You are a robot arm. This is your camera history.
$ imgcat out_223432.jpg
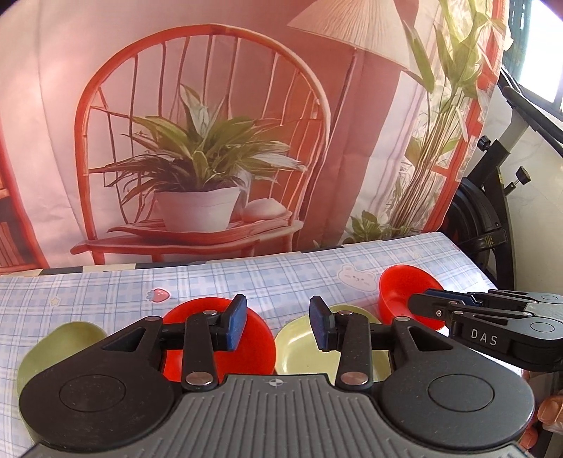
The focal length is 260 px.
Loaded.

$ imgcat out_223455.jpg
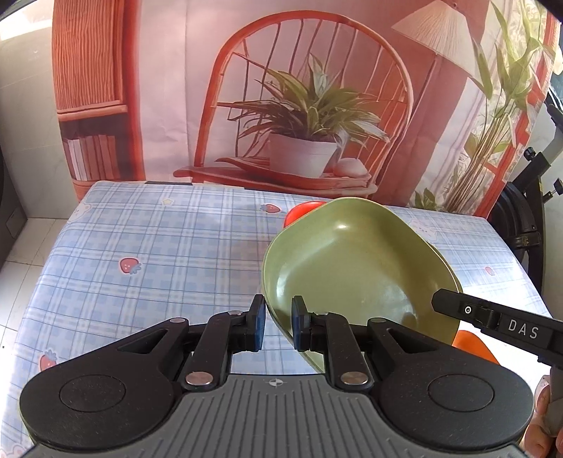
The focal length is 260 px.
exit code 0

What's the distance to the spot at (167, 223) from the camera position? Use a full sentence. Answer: The camera sees the spot at (167, 223) at a depth of 35.7 centimeters.
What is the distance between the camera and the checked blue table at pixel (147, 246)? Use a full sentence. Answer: The checked blue table at pixel (147, 246) appears at a camera distance of 32.0 centimeters.
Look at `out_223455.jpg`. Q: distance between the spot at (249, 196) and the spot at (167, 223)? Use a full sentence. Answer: Taking depth into account, the spot at (249, 196) and the spot at (167, 223) are 14.8 centimeters apart.
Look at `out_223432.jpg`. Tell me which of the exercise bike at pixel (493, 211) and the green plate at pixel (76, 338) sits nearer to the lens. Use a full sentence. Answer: Comparing how far the exercise bike at pixel (493, 211) and the green plate at pixel (76, 338) are from the camera, the nearer is the green plate.
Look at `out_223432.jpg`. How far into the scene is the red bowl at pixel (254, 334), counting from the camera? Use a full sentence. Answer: The red bowl at pixel (254, 334) has a depth from the camera of 26.0 centimeters.
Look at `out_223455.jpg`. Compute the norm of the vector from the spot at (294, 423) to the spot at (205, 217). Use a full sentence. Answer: The distance of the spot at (294, 423) from the spot at (205, 217) is about 35.9 centimeters.
